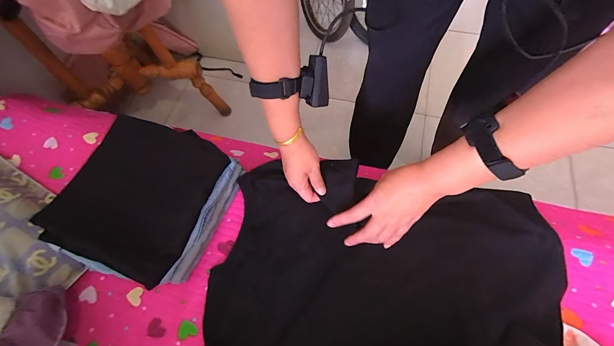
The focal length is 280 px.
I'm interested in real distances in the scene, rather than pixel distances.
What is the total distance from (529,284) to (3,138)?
1124mm

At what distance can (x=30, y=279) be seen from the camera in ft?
1.633

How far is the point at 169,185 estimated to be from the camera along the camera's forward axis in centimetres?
48.2

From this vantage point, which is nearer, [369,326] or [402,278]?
[369,326]

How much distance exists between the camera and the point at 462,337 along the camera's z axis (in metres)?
0.435

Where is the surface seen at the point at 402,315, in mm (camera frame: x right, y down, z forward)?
(160, 237, 465)

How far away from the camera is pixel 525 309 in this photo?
1.465 feet

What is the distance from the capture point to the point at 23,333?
0.387 meters

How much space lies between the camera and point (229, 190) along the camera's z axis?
54.3 cm

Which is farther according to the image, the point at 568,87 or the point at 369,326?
the point at 369,326

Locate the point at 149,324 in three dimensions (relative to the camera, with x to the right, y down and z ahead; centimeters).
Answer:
(-27.4, 26.3, 48.3)

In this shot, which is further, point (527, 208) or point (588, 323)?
point (527, 208)

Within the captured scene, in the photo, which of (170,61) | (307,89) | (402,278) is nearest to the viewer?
(307,89)

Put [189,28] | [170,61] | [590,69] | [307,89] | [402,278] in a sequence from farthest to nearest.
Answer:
1. [189,28]
2. [170,61]
3. [402,278]
4. [307,89]
5. [590,69]

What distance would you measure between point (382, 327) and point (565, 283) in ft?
1.055

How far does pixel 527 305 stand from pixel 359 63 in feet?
3.547

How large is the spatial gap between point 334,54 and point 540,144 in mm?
1120

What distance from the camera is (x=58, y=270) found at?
19.84 inches

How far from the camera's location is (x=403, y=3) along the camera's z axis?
475 millimetres

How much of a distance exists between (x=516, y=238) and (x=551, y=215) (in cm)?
13.3

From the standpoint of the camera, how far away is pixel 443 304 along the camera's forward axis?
47.2 cm

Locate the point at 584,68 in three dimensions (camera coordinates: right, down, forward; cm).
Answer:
(23.3, -8.8, 23.4)

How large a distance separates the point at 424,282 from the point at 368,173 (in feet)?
0.806
